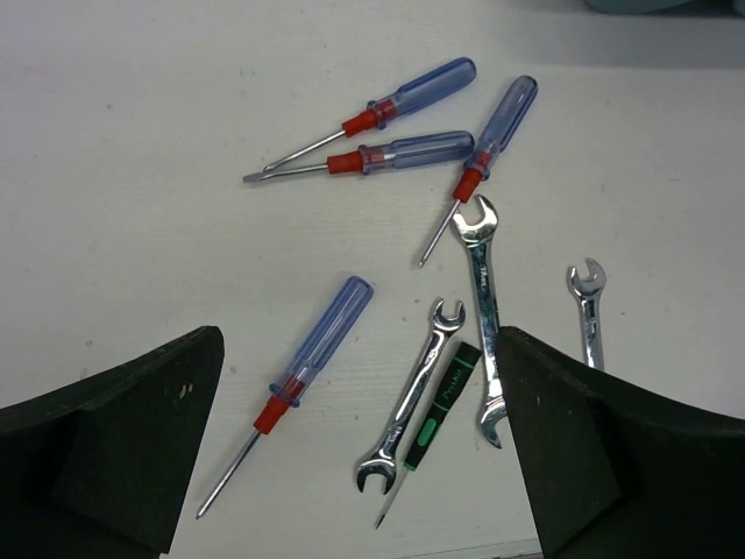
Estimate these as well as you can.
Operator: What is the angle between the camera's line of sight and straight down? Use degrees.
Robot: 9 deg
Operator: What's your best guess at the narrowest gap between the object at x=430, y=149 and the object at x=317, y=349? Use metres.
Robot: 0.067 meters
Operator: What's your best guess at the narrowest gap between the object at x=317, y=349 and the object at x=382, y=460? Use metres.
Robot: 0.045 meters
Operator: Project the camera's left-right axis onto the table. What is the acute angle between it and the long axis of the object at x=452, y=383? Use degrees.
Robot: 62 deg
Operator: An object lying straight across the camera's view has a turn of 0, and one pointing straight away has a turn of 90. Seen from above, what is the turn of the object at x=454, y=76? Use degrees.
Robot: 30 deg
